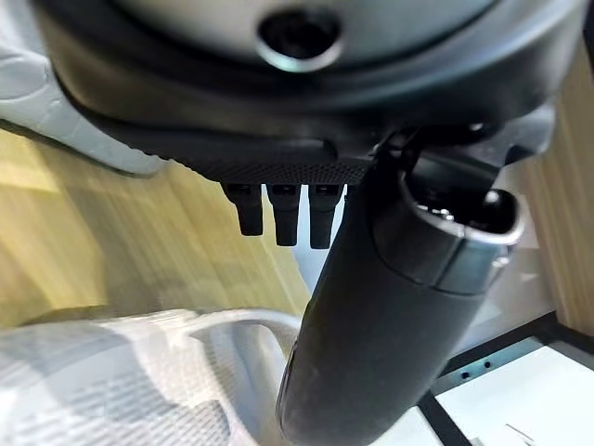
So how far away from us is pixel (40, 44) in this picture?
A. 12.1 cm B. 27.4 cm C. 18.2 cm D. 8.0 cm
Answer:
A. 12.1 cm
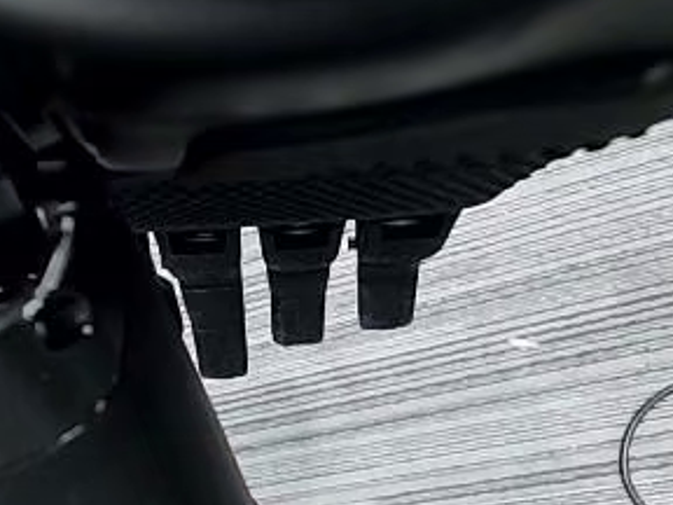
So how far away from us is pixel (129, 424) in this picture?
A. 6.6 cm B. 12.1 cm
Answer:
A. 6.6 cm
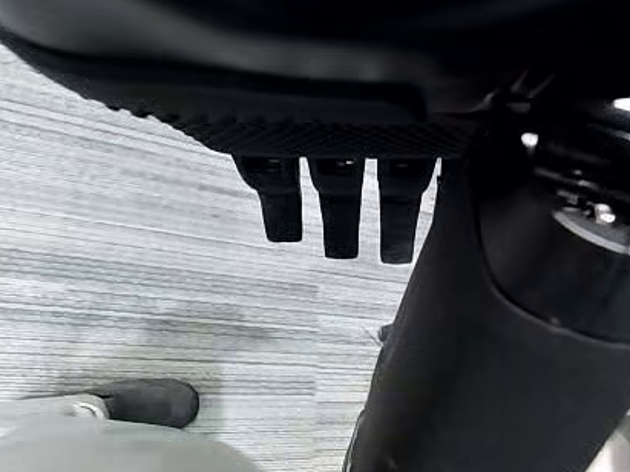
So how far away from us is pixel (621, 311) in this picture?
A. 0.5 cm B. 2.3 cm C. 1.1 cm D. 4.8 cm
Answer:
D. 4.8 cm
